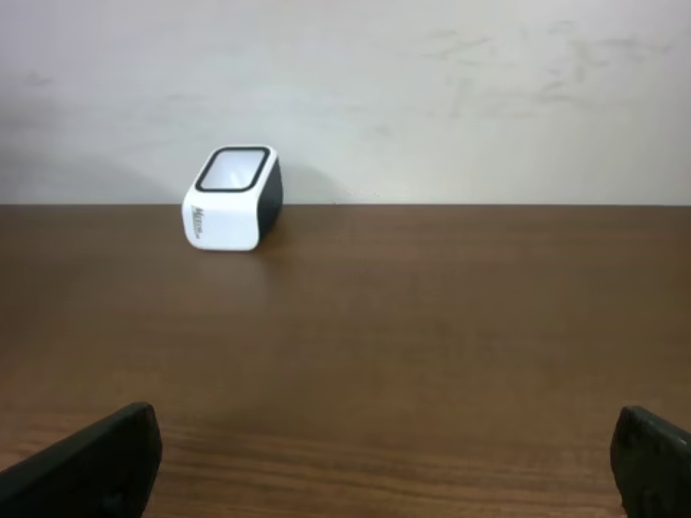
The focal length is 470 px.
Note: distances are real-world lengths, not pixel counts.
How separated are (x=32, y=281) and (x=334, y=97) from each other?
39.7 cm

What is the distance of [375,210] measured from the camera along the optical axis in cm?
61.0

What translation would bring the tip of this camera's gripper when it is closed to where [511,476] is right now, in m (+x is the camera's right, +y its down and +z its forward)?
(0.089, 0.092, 0.168)

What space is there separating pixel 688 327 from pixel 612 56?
310 mm

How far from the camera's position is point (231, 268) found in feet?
1.69

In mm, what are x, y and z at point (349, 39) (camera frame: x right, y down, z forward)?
(5, -254, 539)

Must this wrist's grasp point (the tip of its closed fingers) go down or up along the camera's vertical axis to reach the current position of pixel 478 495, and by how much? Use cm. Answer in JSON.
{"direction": "down", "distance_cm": 9.8}

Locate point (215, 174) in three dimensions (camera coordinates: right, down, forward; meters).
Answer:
(-0.151, -0.099, 0.560)

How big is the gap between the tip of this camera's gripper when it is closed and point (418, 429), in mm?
223

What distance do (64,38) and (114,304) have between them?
37.1cm

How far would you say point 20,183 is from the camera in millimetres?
737

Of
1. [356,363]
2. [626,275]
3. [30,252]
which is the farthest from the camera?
[30,252]

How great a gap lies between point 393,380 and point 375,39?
39.1 cm

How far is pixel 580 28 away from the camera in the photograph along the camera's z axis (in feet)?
1.58

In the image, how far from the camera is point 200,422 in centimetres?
32.8

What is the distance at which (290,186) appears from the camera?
648mm

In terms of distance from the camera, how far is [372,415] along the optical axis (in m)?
0.32

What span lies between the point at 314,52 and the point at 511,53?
0.23m

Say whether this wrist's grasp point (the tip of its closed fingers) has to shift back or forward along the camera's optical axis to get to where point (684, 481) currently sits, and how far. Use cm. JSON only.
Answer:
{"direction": "back", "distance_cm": 2.6}

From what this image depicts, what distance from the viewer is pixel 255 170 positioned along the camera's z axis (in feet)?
1.82

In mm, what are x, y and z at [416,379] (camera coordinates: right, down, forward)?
(53, 88, 341)

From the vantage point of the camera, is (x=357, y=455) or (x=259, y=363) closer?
(x=357, y=455)

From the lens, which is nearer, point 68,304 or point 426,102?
point 68,304

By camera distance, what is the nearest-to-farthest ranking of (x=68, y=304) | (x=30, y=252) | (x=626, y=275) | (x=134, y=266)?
1. (x=626, y=275)
2. (x=68, y=304)
3. (x=134, y=266)
4. (x=30, y=252)

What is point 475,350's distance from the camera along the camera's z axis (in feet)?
1.18

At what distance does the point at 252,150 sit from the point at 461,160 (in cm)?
26.0

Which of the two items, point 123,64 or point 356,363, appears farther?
point 123,64
